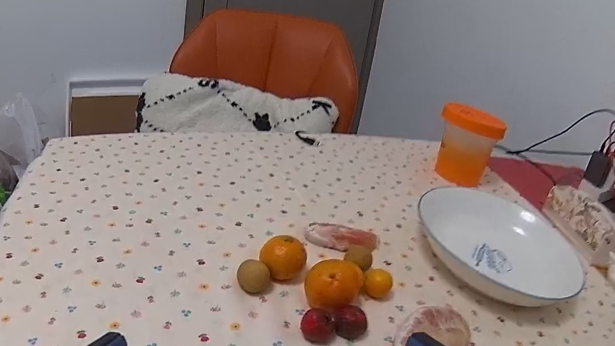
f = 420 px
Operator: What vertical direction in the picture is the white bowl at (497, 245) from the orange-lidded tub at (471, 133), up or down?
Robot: down
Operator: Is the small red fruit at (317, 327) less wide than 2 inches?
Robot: Yes.
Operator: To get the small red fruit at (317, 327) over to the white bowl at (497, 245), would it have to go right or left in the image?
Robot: right
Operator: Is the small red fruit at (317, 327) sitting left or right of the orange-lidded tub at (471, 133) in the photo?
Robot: left
